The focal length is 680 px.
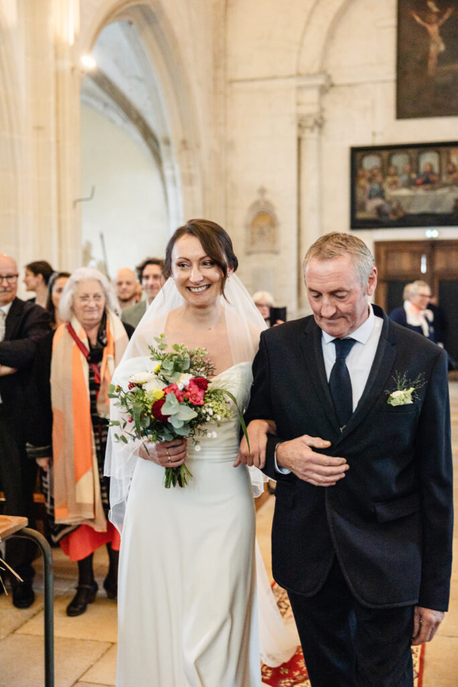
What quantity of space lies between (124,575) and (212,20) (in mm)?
13969

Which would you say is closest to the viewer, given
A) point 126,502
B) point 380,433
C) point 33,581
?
point 380,433

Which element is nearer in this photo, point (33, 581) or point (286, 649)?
point (286, 649)

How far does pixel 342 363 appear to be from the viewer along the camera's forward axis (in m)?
2.14

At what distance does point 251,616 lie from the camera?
2.62 meters

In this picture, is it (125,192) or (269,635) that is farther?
(125,192)

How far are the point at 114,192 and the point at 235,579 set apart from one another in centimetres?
1694

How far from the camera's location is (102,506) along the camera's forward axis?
412cm

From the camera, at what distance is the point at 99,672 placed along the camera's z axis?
10.8 feet

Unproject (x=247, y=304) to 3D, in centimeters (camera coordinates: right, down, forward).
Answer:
(8, -17, 299)

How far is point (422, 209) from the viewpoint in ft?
46.3

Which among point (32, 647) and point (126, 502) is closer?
point (126, 502)

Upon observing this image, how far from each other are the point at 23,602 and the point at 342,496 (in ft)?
9.02

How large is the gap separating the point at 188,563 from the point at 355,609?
0.66m

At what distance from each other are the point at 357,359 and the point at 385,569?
0.65 metres

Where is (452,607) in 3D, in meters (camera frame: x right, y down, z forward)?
(1.36, 1.61, 4.14)

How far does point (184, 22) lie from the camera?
497 inches

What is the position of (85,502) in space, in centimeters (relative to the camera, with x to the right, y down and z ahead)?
(-85, 95, 403)

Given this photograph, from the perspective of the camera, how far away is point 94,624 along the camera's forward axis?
3836 millimetres

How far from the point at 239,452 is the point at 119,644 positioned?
901 millimetres

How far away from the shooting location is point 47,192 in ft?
25.3

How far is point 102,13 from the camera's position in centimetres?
919

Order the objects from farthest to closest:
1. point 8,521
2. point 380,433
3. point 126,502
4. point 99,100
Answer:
point 99,100
point 126,502
point 8,521
point 380,433
